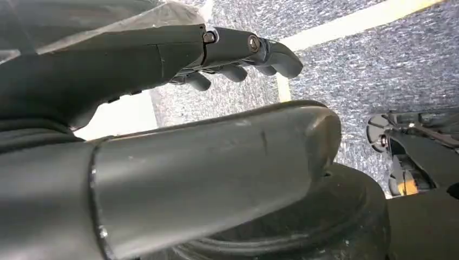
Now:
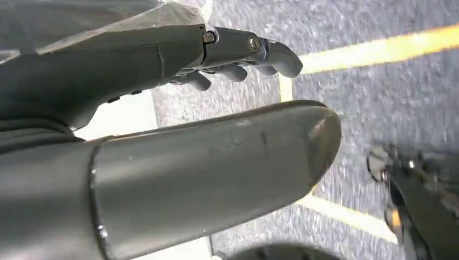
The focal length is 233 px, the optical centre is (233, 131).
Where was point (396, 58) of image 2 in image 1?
[387, 21]
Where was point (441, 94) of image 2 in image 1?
[436, 51]
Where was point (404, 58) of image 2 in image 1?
[395, 19]
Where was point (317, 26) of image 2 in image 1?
[307, 1]
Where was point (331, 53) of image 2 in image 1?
[322, 26]
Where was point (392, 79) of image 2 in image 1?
[385, 43]
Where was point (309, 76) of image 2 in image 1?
[302, 52]
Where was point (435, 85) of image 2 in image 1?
[429, 42]
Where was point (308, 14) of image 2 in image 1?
out of view
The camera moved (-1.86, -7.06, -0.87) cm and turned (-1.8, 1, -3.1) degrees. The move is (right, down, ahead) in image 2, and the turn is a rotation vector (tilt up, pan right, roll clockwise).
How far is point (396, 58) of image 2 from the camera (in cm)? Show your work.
Match in image 1: (387, 21)
Lens distortion: small
Corrected for the turn = (387, 21) rotated by (1.8, -1, 3.1) degrees = (389, 22)
Disparity in y = 22 − 58 = -36 px
Pixels from centre = 22 − 131 = -109 px
Depth = (focal length × move down − pixels from centre × move ahead) / disparity = (233 × (-7.06) − (-109) × (-0.87)) / (-36) = (-1644.98 − 94.83) / (-36) = -1739.81 / (-36) = 48.3 cm
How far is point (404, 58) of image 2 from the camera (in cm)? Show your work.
Match in image 1: (395, 19)
Lens distortion: small
Corrected for the turn = (395, 19) rotated by (1.8, -1, 3.1) degrees = (397, 20)
Disparity in y = 20 − 58 = -38 px
Pixels from centre = 20 − 131 = -111 px
Depth = (focal length × move down − pixels from centre × move ahead) / disparity = (233 × (-7.06) − (-111) × (-0.87)) / (-38) = (-1644.98 − 96.57) / (-38) = -1741.55 / (-38) = 45.8 cm
